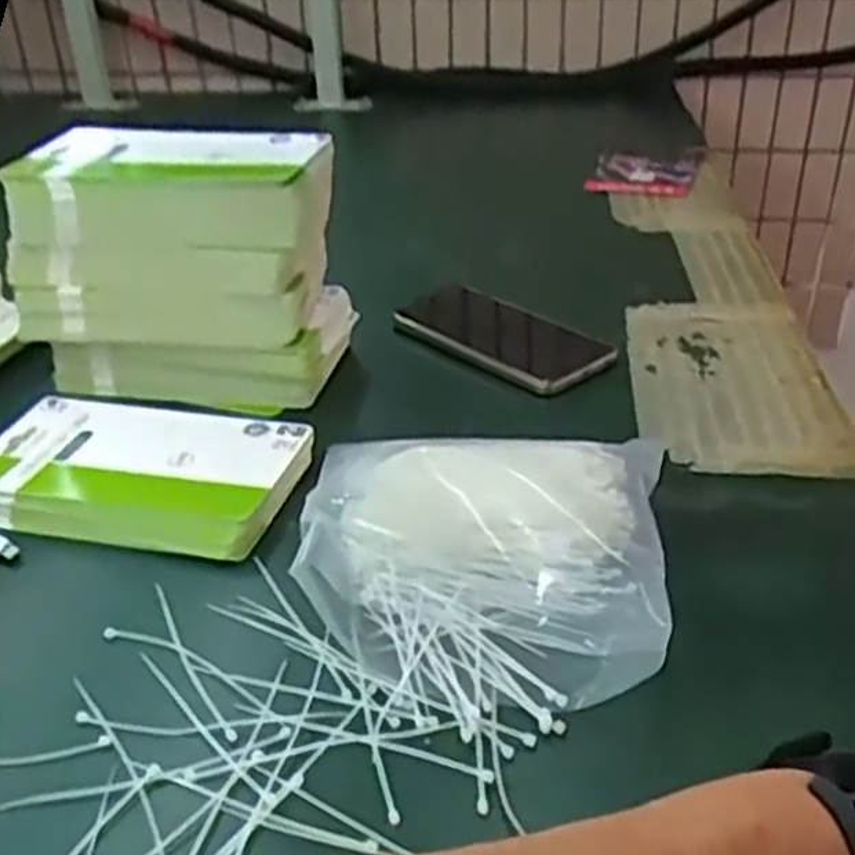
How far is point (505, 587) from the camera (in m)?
0.471
